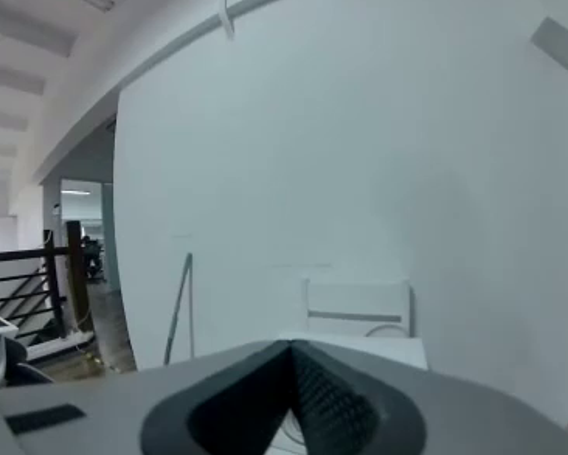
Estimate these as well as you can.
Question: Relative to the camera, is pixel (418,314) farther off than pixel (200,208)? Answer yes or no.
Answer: no

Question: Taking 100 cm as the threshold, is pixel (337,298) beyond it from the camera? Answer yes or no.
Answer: no

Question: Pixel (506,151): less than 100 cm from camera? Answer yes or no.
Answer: yes

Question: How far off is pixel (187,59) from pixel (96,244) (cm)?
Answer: 463.6

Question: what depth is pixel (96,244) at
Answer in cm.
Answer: 408.5

